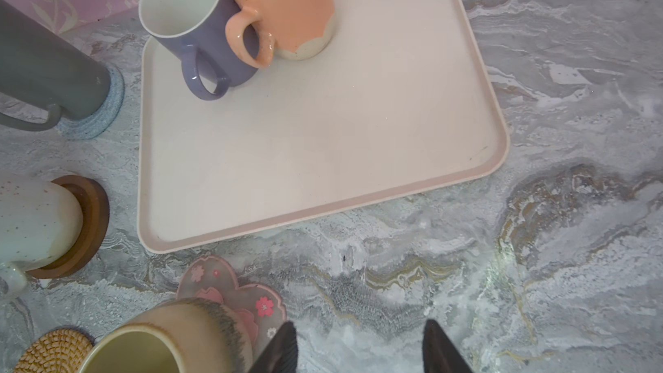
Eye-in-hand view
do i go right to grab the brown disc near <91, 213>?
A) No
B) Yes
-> A
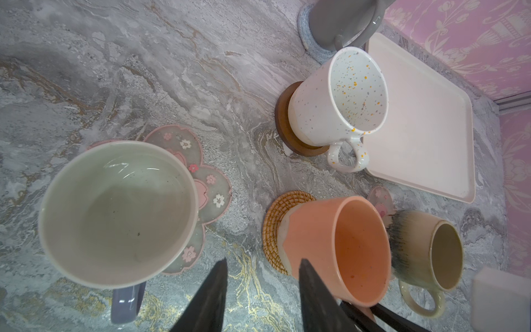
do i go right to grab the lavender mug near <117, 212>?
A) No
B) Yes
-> A
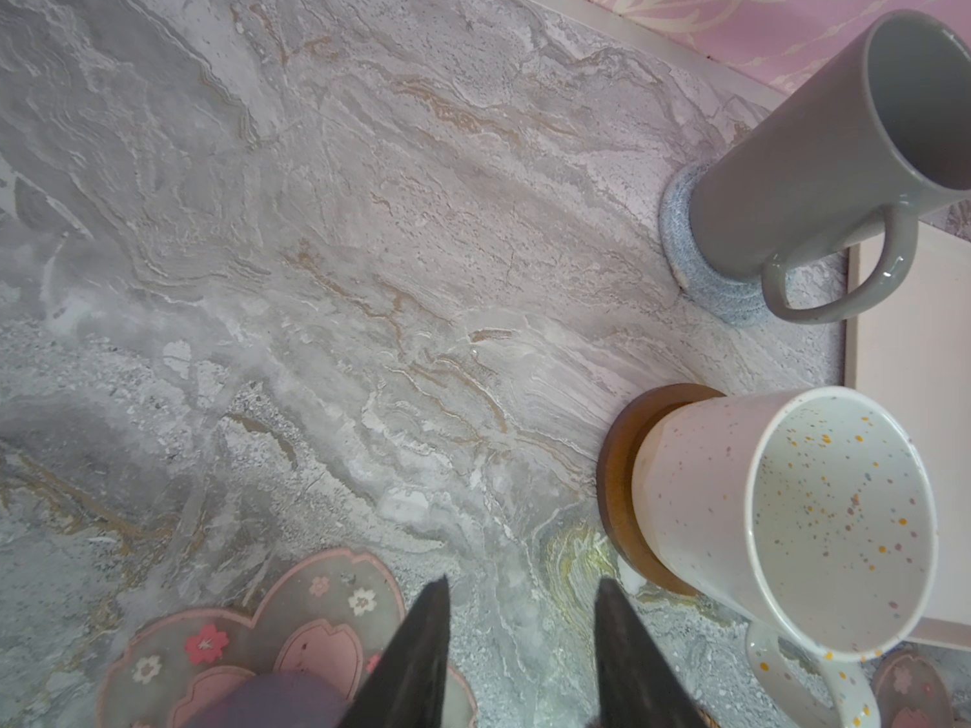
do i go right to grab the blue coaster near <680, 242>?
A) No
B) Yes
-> B
